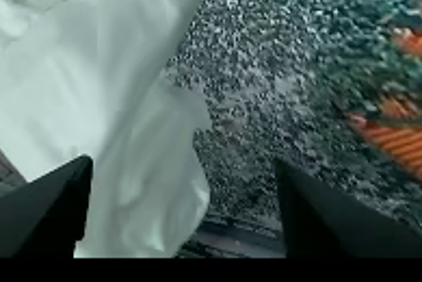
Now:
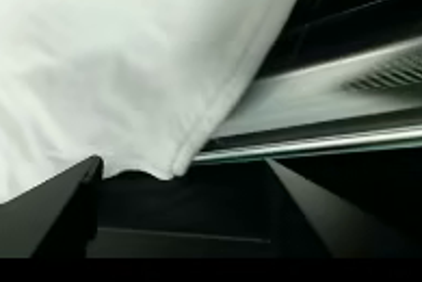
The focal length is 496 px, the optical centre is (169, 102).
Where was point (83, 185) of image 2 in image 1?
on the gripper
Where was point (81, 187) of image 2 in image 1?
on the gripper
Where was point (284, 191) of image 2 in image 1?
on the gripper
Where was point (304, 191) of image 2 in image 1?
on the gripper
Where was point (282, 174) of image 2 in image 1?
on the gripper
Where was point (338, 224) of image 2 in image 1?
on the gripper
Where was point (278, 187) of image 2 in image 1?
on the gripper
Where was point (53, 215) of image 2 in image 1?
on the gripper
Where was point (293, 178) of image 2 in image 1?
on the gripper
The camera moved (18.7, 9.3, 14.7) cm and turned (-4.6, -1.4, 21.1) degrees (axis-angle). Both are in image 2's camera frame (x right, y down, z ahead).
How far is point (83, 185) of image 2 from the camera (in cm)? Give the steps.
Same point in image 1: it moves with the camera, so can't triangulate
Depth by eye: about 14.2 cm
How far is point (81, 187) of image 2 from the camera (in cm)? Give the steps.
Same point in image 1: it moves with the camera, so can't triangulate
Depth by eye: about 14.1 cm
